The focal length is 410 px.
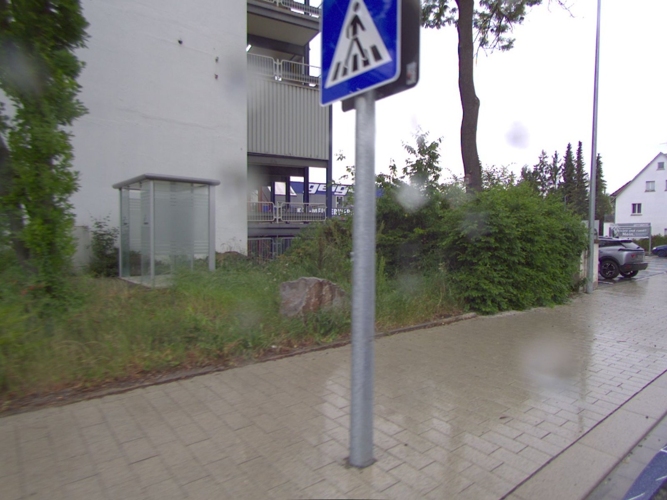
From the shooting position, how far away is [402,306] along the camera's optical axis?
22.8ft

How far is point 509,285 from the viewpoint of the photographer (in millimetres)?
8226

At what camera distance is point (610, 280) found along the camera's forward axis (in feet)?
47.3

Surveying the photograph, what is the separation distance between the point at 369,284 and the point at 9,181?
5.32 metres

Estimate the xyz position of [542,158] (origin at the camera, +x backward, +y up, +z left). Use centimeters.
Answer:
(-6521, 1412, -3343)

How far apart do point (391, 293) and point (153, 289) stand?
14.7 feet

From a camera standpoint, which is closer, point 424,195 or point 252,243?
point 424,195

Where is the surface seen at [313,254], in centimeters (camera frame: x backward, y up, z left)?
(-954, -10, 46)

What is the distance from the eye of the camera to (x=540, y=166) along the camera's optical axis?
216ft

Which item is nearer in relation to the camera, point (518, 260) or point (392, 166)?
point (518, 260)

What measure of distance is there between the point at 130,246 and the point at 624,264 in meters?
16.8

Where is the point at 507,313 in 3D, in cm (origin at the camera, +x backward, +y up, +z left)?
(-786, -118, -333)

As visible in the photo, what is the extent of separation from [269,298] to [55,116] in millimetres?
3523

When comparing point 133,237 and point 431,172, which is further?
point 133,237

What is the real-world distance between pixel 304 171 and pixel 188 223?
1286cm

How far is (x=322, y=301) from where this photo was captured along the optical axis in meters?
6.21

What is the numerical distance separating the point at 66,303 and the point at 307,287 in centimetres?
311

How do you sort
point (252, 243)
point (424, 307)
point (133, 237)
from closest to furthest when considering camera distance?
point (424, 307) < point (133, 237) < point (252, 243)

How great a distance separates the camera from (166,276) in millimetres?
8247

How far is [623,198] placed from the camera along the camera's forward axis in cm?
5376

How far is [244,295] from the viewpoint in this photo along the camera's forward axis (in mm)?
7096

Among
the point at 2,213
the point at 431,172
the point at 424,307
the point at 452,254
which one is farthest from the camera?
the point at 431,172

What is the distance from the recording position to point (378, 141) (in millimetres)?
2675
